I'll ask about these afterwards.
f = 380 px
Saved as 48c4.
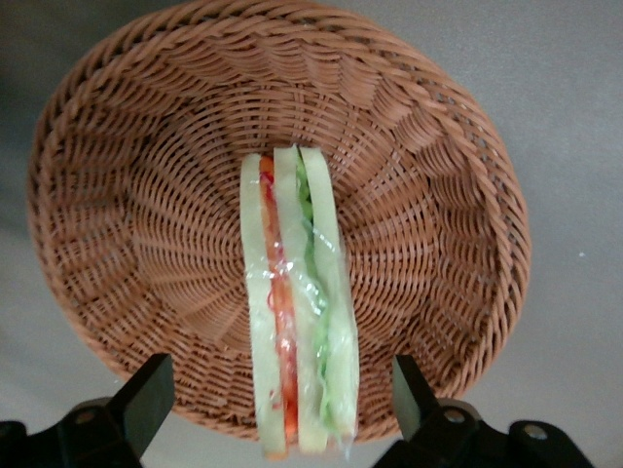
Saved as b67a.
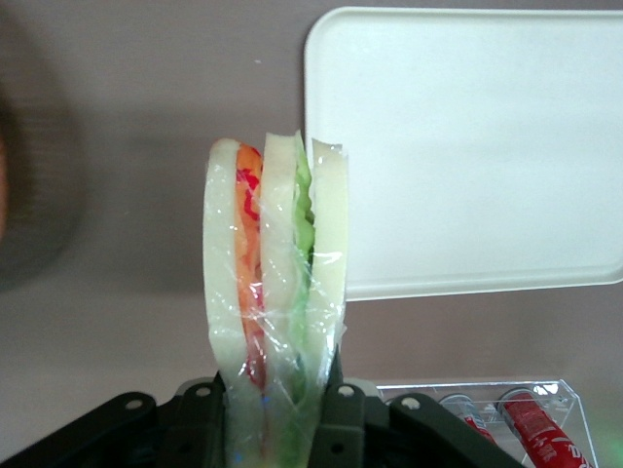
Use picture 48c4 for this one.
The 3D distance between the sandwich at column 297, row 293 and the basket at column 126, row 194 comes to 16 centimetres.
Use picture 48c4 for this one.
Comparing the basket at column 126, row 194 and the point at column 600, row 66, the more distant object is the basket at column 126, row 194.
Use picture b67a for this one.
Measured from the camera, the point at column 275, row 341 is 11 centimetres away.
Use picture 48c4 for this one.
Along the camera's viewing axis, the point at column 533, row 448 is 9 centimetres out.
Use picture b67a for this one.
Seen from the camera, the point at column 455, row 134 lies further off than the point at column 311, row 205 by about 23 centimetres.
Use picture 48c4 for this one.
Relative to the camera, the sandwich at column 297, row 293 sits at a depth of 18 centimetres.
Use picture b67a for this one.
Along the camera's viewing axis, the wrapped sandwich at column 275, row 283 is 11 centimetres out.
